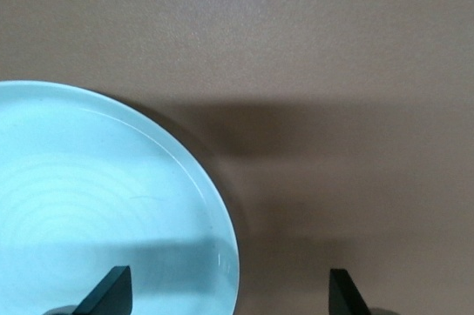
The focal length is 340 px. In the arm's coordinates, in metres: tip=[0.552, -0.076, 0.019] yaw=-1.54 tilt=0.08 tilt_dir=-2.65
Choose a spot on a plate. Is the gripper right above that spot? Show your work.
Plate: pixel (88, 190)
Where the gripper would land: (233, 267)
Error right in the picture ≈ -0.074 m
Error up in the picture ≈ 0.040 m
Picture right, in the arm's axes = (cos(yaw), sin(yaw)) = (cos(-1.54), sin(-1.54)) = (0.031, -1.000)
Picture up, in the arm's axes = (-sin(yaw), cos(yaw)) = (1.000, 0.031)
Move = error right × picture right + error up × picture up = -0.074 × (0.031, -1.000) + 0.040 × (1.000, 0.031) = (0.038, 0.075) m
Goal = tip + move = (0.552, -0.076) + (0.038, 0.075) = (0.590, -0.001) m
Distance to move = √(0.038² + 0.075²) = 0.084 m
Lined up (within 0.02 m)? 0.084 ≥ 0.02, so no
